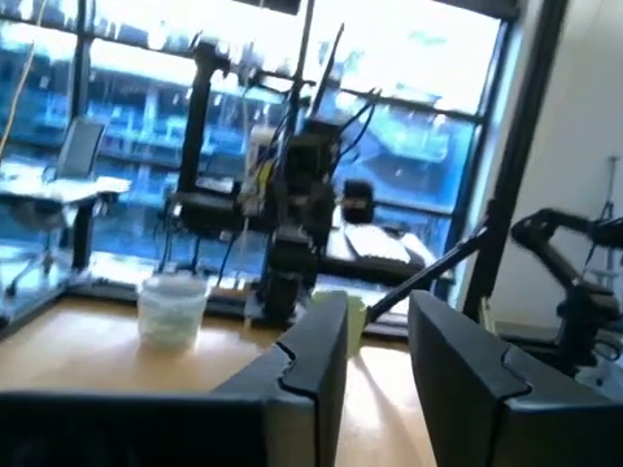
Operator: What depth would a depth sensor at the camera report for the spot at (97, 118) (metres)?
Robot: 2.93 m.
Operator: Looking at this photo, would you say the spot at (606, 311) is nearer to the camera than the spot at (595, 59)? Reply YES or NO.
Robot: YES.
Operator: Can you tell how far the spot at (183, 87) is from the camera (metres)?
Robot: 2.94 m.
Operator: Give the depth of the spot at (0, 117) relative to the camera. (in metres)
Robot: 2.81 m.
